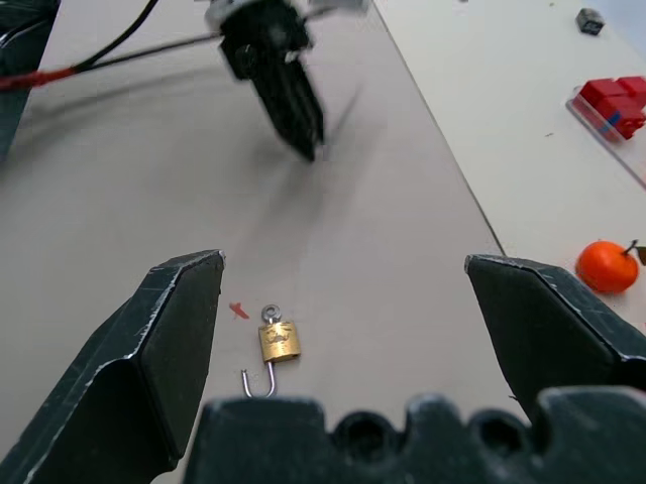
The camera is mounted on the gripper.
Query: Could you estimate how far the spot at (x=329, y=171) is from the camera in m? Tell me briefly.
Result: Its depth is about 0.345 meters.
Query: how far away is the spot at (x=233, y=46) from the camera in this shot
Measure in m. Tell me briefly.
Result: Roughly 0.269 meters from the viewpoint.
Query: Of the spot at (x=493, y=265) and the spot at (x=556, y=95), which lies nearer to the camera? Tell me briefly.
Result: Should be the spot at (x=493, y=265).
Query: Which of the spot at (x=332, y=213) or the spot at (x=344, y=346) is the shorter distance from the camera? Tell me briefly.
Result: The closer one is the spot at (x=344, y=346).
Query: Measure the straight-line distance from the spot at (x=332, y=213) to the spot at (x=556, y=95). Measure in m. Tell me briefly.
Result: 0.347 meters or so.
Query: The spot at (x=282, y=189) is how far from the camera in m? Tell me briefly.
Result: Approximately 0.327 meters.
